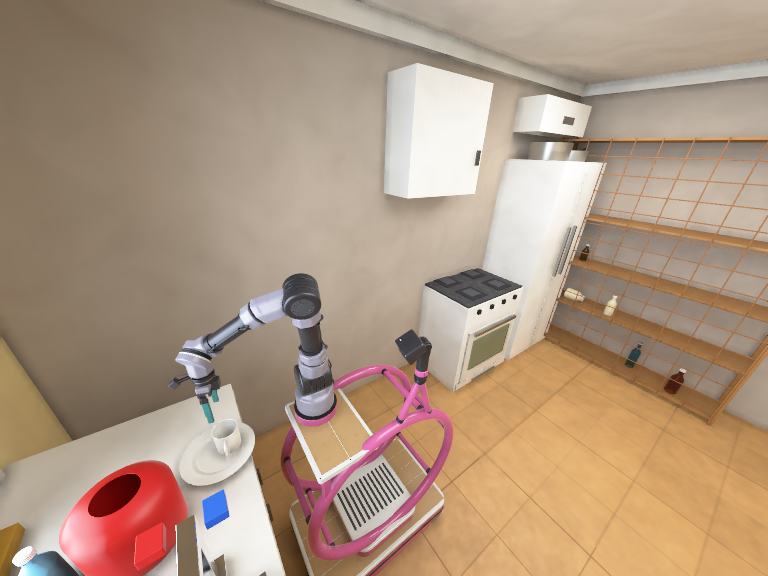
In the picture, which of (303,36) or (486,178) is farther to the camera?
(486,178)

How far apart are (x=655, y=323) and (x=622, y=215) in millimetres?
1104

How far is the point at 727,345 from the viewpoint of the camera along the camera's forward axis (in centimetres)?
245.5

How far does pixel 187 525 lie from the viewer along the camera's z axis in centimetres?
67.9

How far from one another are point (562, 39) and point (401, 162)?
129.3 centimetres

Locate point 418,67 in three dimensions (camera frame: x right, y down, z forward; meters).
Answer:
(0.186, -1.190, 1.509)

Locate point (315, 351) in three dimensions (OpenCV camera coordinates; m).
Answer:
(-0.241, 0.223, 0.983)

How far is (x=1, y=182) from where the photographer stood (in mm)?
1033

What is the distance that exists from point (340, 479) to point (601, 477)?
6.725 feet

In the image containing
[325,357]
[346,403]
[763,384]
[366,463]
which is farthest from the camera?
[763,384]

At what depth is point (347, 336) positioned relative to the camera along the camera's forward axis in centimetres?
231.8

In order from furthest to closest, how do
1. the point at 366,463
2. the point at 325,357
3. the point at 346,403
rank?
the point at 366,463 → the point at 346,403 → the point at 325,357

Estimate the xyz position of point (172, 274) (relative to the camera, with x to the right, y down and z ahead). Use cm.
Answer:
(-109.6, -7.0, 144.9)

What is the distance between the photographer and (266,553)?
2.745 ft

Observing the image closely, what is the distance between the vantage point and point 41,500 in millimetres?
938

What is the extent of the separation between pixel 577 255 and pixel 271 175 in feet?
10.966

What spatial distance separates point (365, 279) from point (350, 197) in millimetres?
638

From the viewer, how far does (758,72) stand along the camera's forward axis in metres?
2.010

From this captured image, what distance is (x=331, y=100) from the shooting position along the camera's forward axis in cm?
157.1

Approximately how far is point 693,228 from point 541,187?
1.417 meters

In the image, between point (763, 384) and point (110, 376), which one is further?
point (763, 384)

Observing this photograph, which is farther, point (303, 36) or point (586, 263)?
point (586, 263)

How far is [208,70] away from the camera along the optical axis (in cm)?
123.8
